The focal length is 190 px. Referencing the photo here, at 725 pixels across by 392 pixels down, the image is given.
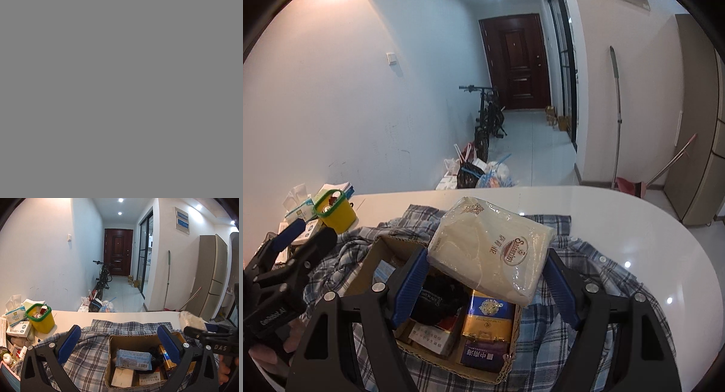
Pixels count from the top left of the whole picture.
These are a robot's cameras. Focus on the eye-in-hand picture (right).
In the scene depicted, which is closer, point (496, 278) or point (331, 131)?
point (496, 278)

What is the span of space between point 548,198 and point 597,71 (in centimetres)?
114.1

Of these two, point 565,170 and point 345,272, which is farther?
point 565,170

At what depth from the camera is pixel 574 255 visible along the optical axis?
228 mm

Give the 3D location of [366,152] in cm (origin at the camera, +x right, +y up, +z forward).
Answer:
(-63.6, 26.5, 83.4)

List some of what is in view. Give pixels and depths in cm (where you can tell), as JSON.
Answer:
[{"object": "dark blue packet", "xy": [480, 356], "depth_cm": 15.7}, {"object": "white rounded table", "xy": [649, 229]}, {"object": "open cardboard box", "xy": [363, 271], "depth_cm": 20.4}, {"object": "gold carton", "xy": [487, 316], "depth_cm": 17.8}]

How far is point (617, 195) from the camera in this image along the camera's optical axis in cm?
34.9

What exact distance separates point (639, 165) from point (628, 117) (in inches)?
17.21

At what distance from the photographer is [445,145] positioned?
170.0cm

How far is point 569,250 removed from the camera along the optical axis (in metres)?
0.242

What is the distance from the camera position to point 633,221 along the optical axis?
28.6 centimetres

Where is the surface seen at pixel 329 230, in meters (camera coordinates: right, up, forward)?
(-0.120, -0.023, 0.106)

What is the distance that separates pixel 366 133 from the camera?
2.709ft

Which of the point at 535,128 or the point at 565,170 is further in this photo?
the point at 535,128

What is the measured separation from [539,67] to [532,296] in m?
4.006

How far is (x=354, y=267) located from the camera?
0.316 meters

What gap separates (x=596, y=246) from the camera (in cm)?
27.2

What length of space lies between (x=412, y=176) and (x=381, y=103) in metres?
0.566
